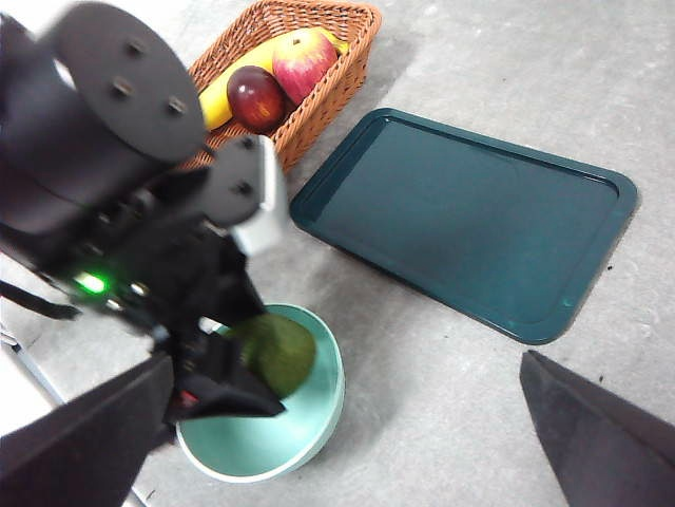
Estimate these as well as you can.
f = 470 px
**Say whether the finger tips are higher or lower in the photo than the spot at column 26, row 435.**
higher

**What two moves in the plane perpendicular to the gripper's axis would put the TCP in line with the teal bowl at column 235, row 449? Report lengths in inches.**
left by 3 in, down by 7 in

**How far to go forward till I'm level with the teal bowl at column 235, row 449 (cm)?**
15 cm

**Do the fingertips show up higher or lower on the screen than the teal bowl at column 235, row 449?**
higher

